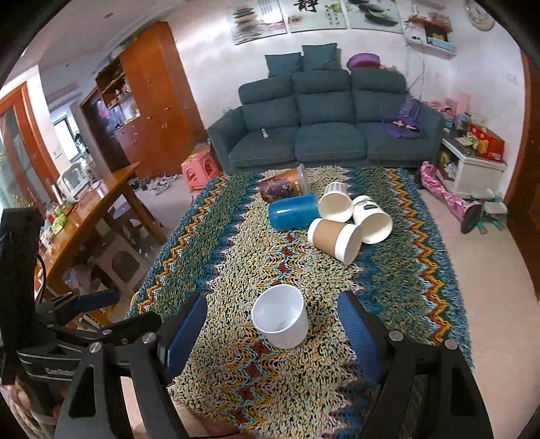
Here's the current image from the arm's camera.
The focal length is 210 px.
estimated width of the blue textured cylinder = 0.06 m
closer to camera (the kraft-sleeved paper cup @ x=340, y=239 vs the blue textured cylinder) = the kraft-sleeved paper cup
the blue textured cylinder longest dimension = 0.10 m
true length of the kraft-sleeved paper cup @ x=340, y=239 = 0.10 m
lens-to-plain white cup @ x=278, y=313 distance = 0.25 m
